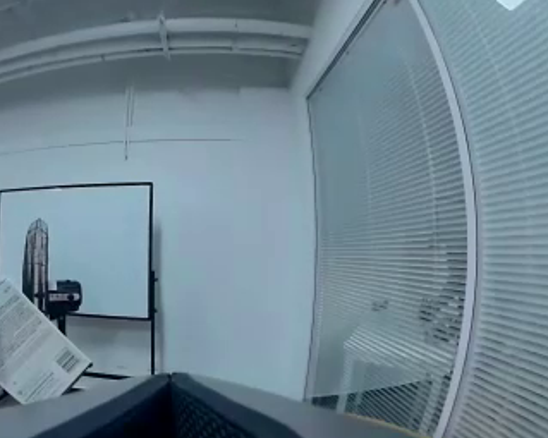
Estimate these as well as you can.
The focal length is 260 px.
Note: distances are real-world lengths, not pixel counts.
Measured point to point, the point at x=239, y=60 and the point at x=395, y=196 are 6.3 ft apart.
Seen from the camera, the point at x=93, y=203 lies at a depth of 4.8 ft.
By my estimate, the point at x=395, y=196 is 3.8 ft from the camera.
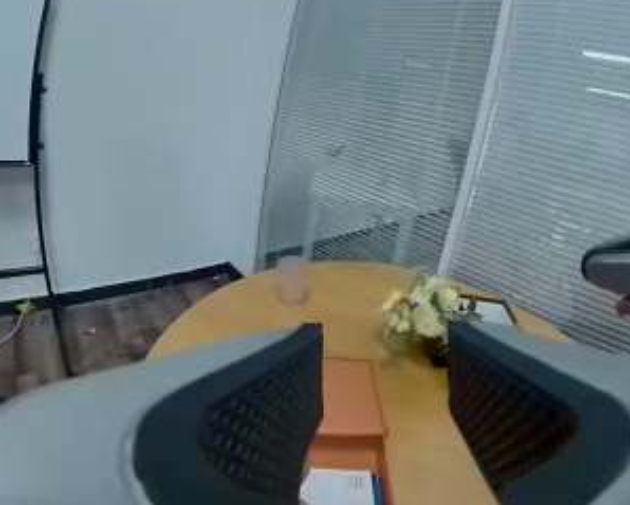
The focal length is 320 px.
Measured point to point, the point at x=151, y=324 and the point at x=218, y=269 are 1.9 ft apart.
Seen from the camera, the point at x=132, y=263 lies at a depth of 5.9 ft.
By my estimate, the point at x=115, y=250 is 5.6 ft from the camera.
